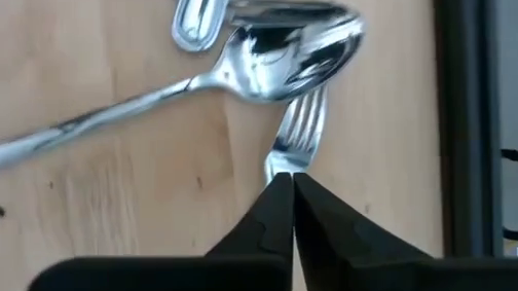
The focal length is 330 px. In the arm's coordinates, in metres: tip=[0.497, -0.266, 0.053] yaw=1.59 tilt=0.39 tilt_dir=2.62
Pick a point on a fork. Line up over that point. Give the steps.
Fork: at (298, 133)
Where the gripper would land: (257, 166)
Offset right in the picture: about 0.019 m
Offset up in the picture: about 0.016 m
Picture right, in the arm's axes = (cos(yaw), sin(yaw)) = (cos(1.59), sin(1.59)) = (-0.019, 1.000)
Picture up, in the arm's axes = (-sin(yaw), cos(yaw)) = (-1.000, -0.019)
Move = offset right * picture right + offset up * picture up = 0.019 * (-0.019, 1.000) + 0.016 * (-1.000, -0.019) = (-0.016, 0.019) m
New position = tip + move = (0.497, -0.266) + (-0.016, 0.019) = (0.481, -0.247) m
Length of the move = sqrt((-0.016)^2 + 0.019^2) = 0.025 m
Already lined up (within 0.02 m)? 0.025 >= 0.02, so no
